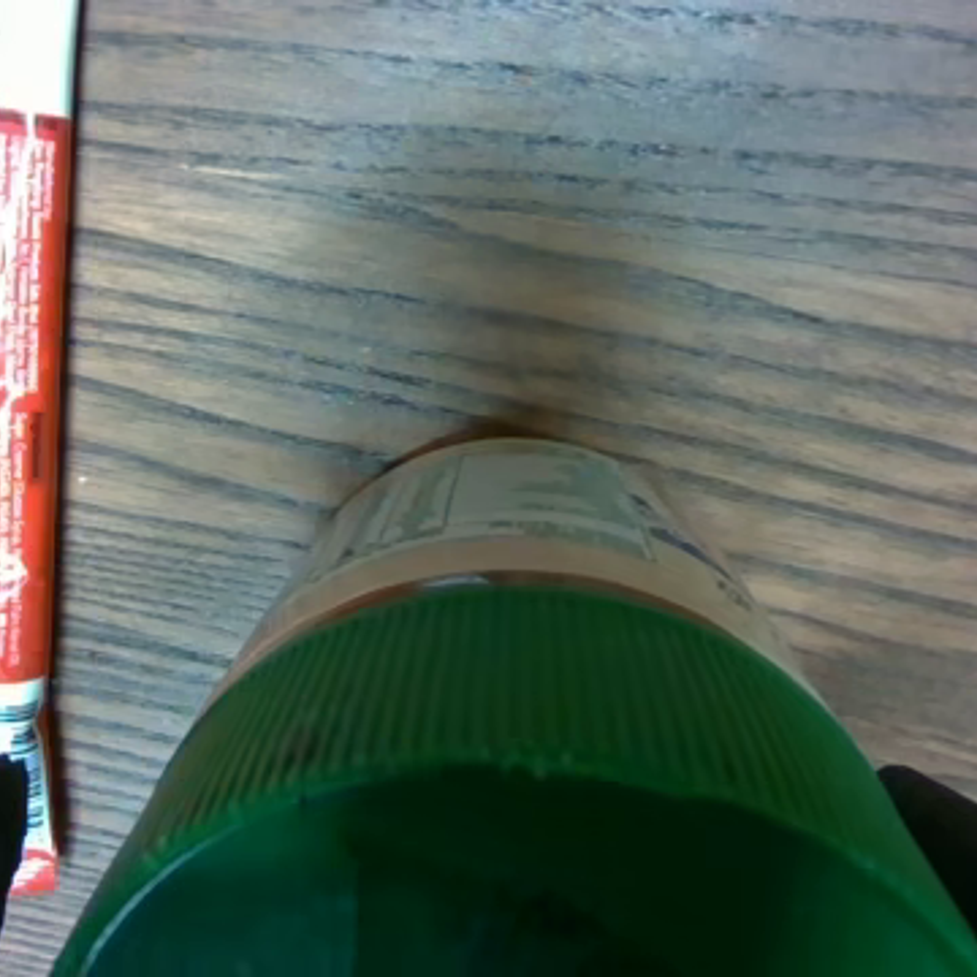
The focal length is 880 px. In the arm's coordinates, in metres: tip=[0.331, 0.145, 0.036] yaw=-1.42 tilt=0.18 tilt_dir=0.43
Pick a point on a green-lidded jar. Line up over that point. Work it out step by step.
Green-lidded jar: at (519, 774)
Going straight down, the gripper lands at: (451, 637)
Offset right in the image ≈ 0.007 m
Offset up in the image ≈ 0.025 m, after correcting for the viewing angle (in raw pixels, the point is below the landing spot)
Image right, in the arm's axes = (cos(yaw), sin(yaw)) = (cos(-1.42), sin(-1.42)) = (0.150, -0.989)
Image up, in the arm's axes = (-sin(yaw), cos(yaw)) = (0.989, 0.150)
Move = offset right × image right + offset up × image up = 0.007 × (0.150, -0.989) + 0.025 × (0.989, 0.150) = (0.026, -0.003) m
Goal = tip + move = (0.331, 0.145) + (0.026, -0.003) = (0.357, 0.142) m
Distance to move = √(0.026² + (-0.003)²) = 0.026 m
Already lined up (within 0.02 m)? 0.026 ≥ 0.02, so no
